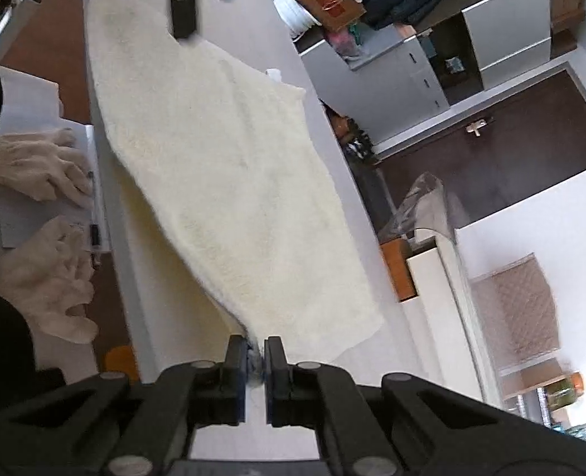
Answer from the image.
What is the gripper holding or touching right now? The gripper is pinching the edge of a cream-coloured cloth.
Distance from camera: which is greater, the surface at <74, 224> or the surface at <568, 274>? The surface at <568, 274>, it's more distant.
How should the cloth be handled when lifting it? Pinch an edge and lift slowly.
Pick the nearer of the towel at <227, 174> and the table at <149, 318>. the table
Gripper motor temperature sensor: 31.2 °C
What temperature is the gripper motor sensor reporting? 31.2 °C
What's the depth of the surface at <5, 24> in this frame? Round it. 14 in, roughly.
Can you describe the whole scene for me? A dark gripper is working at a pale table with a light-coloured cloth spread over it. Heaps of beige fabric sit off to the left. The background holds more pale surfaces, brown shapes that look like boxes, and other clutter.
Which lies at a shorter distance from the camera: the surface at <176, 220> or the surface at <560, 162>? The surface at <176, 220> is nearer.
